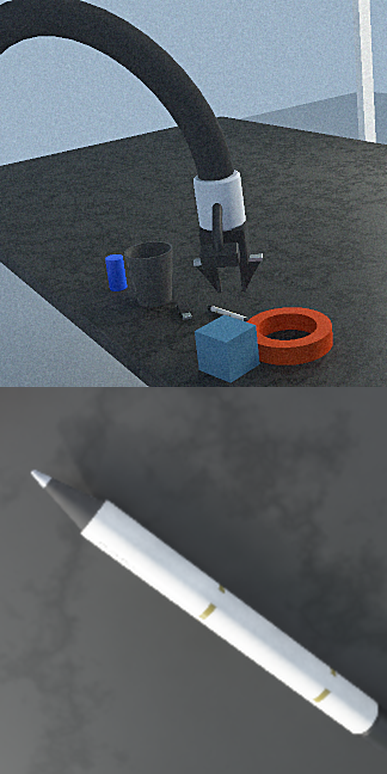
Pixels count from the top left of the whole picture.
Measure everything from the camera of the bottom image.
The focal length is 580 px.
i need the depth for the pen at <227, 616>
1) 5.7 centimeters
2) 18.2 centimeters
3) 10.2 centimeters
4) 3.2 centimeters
3
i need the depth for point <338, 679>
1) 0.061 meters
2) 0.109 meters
2
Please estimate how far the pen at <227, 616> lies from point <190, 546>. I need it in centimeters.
1.4 centimeters
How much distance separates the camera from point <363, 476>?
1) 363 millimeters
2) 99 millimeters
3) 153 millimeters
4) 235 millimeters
2
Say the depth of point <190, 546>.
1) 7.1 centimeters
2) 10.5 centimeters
2
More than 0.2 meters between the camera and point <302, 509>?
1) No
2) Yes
1
